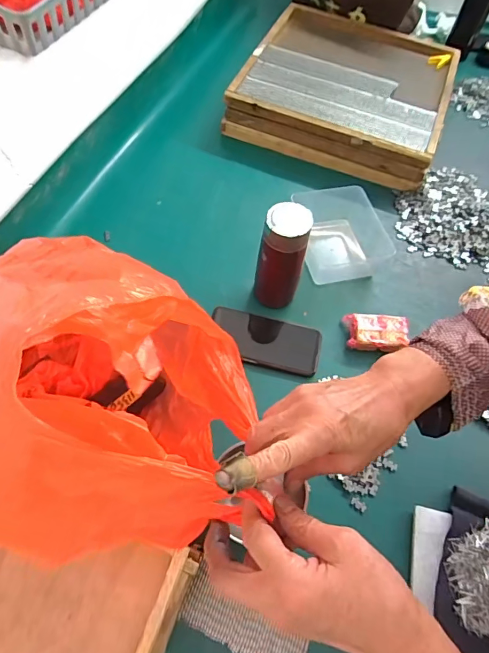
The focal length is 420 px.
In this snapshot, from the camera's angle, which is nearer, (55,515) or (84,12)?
(55,515)

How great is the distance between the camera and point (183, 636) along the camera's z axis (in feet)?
1.45

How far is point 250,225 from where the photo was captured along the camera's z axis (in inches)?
28.90

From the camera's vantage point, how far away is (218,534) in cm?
31.2

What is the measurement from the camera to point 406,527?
50.4 centimetres

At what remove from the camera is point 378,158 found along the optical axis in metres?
0.74

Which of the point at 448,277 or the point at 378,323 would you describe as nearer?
the point at 378,323

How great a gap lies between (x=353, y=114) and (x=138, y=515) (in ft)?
2.39

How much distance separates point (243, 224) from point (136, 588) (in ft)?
1.80

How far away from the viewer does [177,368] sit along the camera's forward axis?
0.50m

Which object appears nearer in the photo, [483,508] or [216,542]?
[216,542]

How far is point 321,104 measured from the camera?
76.6 cm

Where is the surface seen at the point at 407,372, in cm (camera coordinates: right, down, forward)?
(13.0, 3.6, 33.3)

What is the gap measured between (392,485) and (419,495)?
0.04 m

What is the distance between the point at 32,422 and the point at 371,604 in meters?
0.22

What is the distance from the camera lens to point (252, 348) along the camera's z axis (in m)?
0.76

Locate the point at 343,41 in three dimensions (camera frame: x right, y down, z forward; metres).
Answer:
(0.210, -0.604, 0.880)

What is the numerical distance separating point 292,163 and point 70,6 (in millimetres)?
425

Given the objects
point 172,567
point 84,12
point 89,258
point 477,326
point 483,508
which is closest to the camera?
point 477,326

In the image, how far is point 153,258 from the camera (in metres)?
0.68

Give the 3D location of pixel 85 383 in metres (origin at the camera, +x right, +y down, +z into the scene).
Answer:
(-0.196, 0.069, 0.522)

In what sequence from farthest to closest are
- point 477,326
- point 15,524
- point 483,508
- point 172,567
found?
point 483,508 > point 172,567 > point 477,326 > point 15,524

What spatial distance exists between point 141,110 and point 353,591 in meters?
0.81
